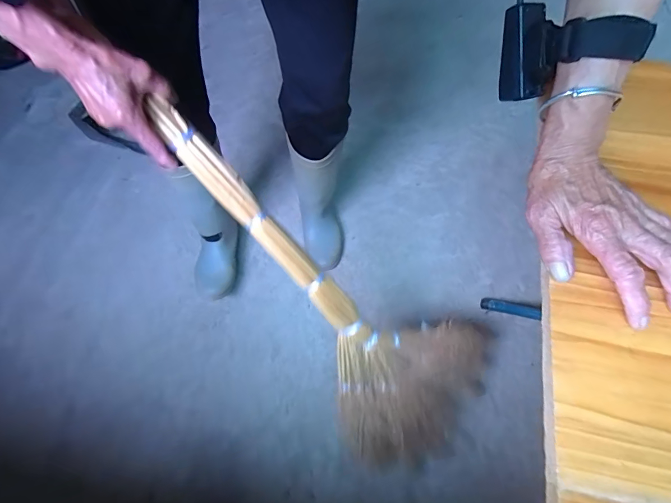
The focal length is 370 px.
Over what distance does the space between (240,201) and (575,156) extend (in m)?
0.365

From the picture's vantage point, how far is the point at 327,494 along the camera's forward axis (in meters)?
0.689

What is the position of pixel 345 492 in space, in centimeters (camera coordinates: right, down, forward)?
(2.2, 43.1, 68.2)

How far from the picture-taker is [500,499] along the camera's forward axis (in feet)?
2.192

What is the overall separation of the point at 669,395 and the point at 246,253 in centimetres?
79.8

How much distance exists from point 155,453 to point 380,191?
756mm

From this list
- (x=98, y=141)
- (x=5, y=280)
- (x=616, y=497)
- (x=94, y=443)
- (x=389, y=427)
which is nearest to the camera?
(x=616, y=497)

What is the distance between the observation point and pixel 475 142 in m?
1.028

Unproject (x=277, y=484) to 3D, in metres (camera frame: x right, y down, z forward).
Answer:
(-0.102, 0.428, 0.710)

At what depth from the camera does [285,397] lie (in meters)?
0.779

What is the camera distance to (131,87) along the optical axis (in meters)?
0.398

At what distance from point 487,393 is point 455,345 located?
0.666 ft

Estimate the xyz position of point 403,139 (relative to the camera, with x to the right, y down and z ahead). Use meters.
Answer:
(0.209, -0.339, 1.084)

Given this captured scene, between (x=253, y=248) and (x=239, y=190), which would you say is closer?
(x=239, y=190)

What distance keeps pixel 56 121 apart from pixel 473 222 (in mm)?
1279

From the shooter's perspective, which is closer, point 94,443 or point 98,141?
point 94,443

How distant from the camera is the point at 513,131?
1.020 m

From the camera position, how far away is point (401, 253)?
2.955ft

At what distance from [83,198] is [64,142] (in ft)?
0.828

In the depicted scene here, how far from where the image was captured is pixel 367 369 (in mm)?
581

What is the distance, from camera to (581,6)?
0.756 ft

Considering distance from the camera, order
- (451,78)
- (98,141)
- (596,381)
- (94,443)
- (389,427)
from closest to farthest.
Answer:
(596,381) < (389,427) < (94,443) < (98,141) < (451,78)

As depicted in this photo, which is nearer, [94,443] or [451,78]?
[94,443]
